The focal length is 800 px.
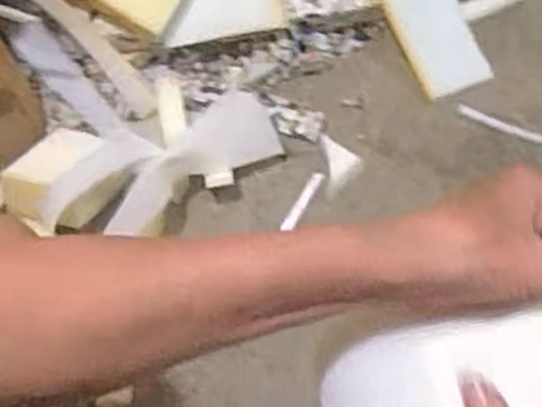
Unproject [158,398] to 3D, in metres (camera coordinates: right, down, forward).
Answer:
(-0.107, 0.188, 0.793)

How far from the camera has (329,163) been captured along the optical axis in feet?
3.01

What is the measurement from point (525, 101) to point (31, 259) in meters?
0.73

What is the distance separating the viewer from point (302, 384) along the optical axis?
2.570 ft

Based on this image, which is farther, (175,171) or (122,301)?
(175,171)

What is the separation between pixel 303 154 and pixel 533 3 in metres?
0.37

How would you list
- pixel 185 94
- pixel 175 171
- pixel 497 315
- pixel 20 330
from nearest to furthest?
1. pixel 20 330
2. pixel 497 315
3. pixel 175 171
4. pixel 185 94

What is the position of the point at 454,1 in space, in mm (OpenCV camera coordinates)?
(235, -259, 1002)

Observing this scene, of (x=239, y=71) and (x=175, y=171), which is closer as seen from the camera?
(x=175, y=171)

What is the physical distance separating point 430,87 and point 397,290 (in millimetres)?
639

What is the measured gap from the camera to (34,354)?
0.36m

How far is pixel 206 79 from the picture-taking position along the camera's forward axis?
101.3 centimetres

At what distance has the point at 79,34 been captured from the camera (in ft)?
3.23

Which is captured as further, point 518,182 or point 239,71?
point 239,71

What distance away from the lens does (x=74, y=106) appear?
1.00m

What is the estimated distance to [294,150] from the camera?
0.95m

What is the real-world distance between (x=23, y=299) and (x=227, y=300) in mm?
87

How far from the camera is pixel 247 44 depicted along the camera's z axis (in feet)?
3.33

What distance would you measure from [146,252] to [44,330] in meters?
0.05

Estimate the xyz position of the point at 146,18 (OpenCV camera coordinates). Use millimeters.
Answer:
(-159, -238, 1037)

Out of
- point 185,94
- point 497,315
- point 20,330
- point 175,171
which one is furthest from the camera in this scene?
point 185,94

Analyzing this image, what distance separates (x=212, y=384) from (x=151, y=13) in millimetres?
497

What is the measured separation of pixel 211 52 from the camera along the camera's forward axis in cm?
101.5
